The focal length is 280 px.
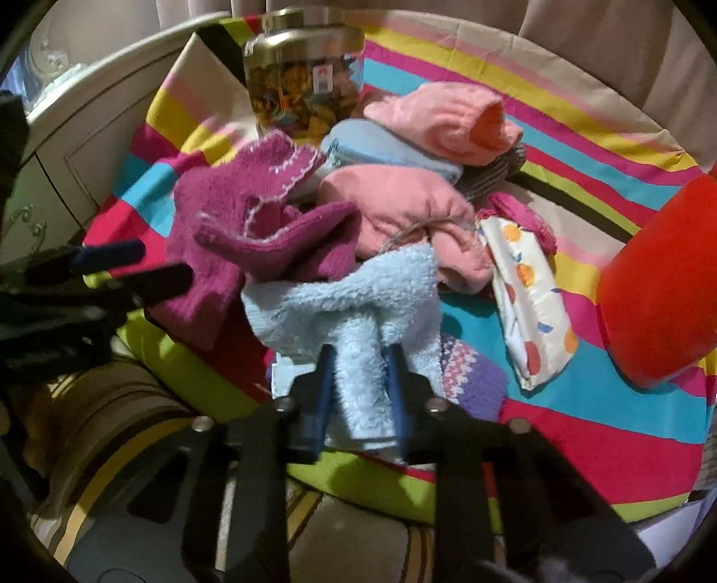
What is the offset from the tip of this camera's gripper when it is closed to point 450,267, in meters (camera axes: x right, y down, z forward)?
(0.051, -0.043, 0.027)

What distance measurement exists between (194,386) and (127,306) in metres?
0.09

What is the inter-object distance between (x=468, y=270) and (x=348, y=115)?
0.22 metres

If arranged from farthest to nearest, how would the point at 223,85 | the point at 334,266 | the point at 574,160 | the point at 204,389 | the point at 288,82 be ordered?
the point at 574,160, the point at 223,85, the point at 288,82, the point at 204,389, the point at 334,266

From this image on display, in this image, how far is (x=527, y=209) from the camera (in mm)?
183

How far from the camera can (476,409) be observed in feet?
0.38

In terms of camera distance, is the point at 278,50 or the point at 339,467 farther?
the point at 278,50

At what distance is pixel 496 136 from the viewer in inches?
7.29

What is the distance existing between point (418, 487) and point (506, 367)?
0.10 meters

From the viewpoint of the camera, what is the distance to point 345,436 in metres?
0.10

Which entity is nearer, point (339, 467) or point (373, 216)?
point (339, 467)

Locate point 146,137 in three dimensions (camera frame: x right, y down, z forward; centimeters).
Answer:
(-26.3, -17.3, 22.5)

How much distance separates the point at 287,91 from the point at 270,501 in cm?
29.5

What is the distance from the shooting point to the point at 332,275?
11.4 centimetres

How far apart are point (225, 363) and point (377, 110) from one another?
0.25 m

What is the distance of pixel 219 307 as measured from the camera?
0.14m

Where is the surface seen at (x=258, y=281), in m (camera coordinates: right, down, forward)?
(-0.045, 0.001, 0.114)

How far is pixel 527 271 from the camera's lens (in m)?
0.16

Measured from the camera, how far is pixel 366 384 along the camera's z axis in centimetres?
10.3

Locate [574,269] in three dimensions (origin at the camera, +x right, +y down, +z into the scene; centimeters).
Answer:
(20.0, -0.9, 20.4)

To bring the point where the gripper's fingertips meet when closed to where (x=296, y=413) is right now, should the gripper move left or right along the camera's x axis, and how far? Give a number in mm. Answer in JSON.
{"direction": "left", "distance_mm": 21}

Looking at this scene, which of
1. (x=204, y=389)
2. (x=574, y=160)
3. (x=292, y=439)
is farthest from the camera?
(x=574, y=160)

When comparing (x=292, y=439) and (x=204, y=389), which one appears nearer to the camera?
(x=292, y=439)

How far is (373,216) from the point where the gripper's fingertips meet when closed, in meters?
0.08

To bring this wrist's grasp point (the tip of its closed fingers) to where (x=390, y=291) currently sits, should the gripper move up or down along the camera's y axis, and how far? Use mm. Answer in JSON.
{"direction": "up", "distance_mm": 32}

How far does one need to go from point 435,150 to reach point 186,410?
0.882ft

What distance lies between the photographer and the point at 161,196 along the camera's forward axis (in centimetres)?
22.9
